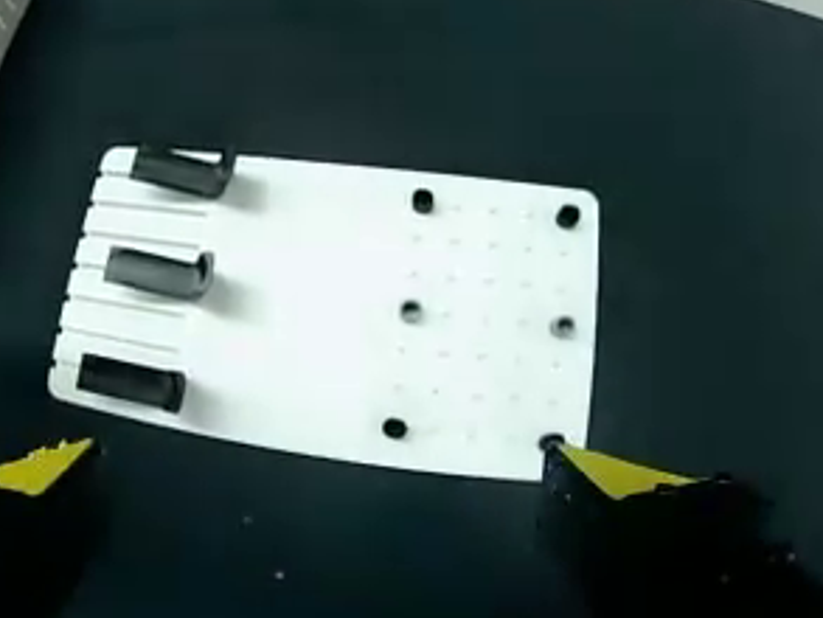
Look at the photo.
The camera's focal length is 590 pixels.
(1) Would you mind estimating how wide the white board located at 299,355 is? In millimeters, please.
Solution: About 158 millimeters
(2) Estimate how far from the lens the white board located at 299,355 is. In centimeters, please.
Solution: About 30 centimeters
